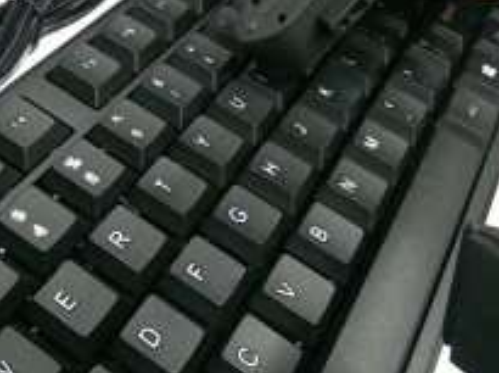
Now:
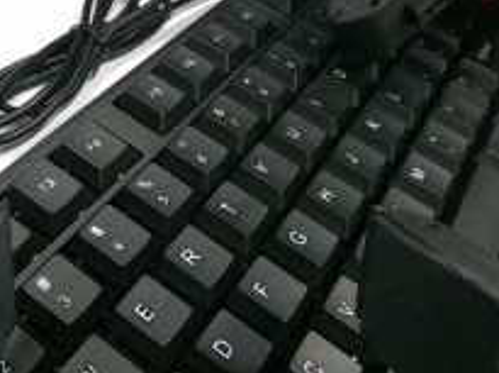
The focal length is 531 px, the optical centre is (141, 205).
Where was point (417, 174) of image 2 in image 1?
[370, 142]
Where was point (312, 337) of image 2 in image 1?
[249, 322]
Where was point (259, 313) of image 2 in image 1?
[191, 297]
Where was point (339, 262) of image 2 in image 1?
[283, 239]
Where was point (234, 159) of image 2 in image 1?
[174, 133]
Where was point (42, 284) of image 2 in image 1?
out of view
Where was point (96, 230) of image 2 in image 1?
[17, 214]
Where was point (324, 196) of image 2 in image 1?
[269, 169]
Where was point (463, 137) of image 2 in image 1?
[422, 103]
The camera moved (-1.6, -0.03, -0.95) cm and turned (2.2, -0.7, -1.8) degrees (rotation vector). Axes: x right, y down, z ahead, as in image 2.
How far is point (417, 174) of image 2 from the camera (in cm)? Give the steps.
In image 1: (370, 142)
Lens distortion: small
Corrected for the turn = (370, 142) rotated by (-2.2, 0.7, 1.8) degrees = (378, 170)
Parallax in x = 378 - 417 = -39 px
Pixels from centre = 378 - 141 = 237 px
Depth = (focal length * move right - pixels from centre * move ahead) / parallax = (531 * (-1.6) - 237 * (-0.95)) / (-39) = (-849.6 - (-225.15)) / (-39) = -624.45 / (-39) = 16.0 cm
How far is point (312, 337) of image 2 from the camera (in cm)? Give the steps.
In image 1: (249, 322)
Lens distortion: small
Corrected for the turn = (249, 322) rotated by (-2.2, 0.7, 1.8) degrees = (253, 347)
Parallax in x = 253 - 312 = -59 px
Pixels from centre = 253 - 141 = 112 px
Depth = (focal length * move right - pixels from centre * move ahead) / parallax = (531 * (-1.6) - 112 * (-0.95)) / (-59) = (-849.6 - (-106.4)) / (-59) = -743.2 / (-59) = 12.6 cm
